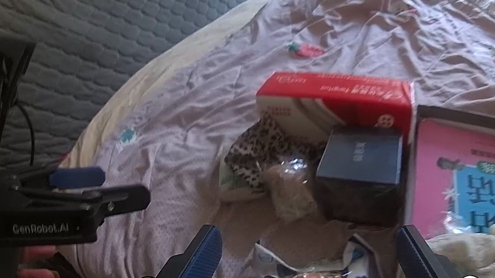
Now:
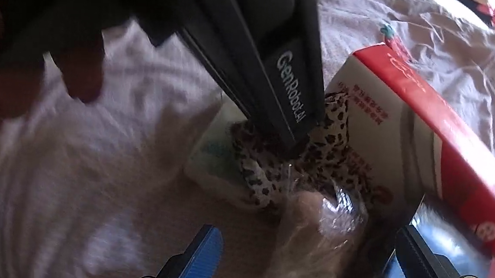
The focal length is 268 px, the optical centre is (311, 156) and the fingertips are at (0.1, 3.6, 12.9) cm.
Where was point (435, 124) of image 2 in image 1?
[314, 95]
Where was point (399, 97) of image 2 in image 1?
[288, 96]
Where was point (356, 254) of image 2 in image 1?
[313, 181]
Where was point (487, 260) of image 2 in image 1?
[401, 135]
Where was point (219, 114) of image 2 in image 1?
[220, 164]
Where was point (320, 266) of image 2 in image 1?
[297, 195]
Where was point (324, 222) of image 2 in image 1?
[283, 174]
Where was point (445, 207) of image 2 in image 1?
[351, 127]
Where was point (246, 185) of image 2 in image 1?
[247, 183]
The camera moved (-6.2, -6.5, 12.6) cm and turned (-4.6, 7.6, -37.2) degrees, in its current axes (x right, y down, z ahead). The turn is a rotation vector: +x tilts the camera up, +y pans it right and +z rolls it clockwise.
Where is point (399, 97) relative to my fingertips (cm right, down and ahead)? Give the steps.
Match in image 1: (288, 96)
Lens distortion: small
With the camera's turn undone = (288, 96) rotated by (4.6, -7.6, 37.2) degrees = (303, 61)
Shift in x = 303 - 399 = -96 px
Pixels from centre = 303 - 311 = -8 px
Depth = (focal length * move right - pixels from centre * move ahead) / shift = (268 * (-6.2) - (-8) * 12.6) / (-96) = (-1661.6 - (-100.8)) / (-96) = -1560.8 / (-96) = 16.3 cm
Right of the camera: about 5.6 cm
Down from the camera: about -3.8 cm
From the fingertips = (right, down, depth) - fingertips = (5.6, -3.8, 16.3) - (0.1, 3.6, 12.9) = (5.5, -7.4, 3.4) cm
Would the fingertips close on that exact spot? no
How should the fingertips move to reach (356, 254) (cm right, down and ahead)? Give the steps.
Match in image 1: (313, 181)
Lens distortion: small
With the camera's turn undone = (313, 181) rotated by (4.6, -7.6, 37.2) degrees = (271, 146)
Shift in y = 146 - 254 = -108 px
Pixels from centre = 146 - 156 = -10 px
Depth = (focal length * move down - pixels from centre * move ahead) / shift = (268 * (-6.5) - (-10) * 12.6) / (-108) = (-1742 - (-126)) / (-108) = -1616 / (-108) = 15.0 cm
Right of the camera: about 2.7 cm
Down from the camera: about 5.8 cm
From the fingertips = (right, down, depth) - fingertips = (2.7, 5.8, 15.0) - (0.1, 3.6, 12.9) = (2.6, 2.2, 2.1) cm
Would the fingertips close on that exact spot? no
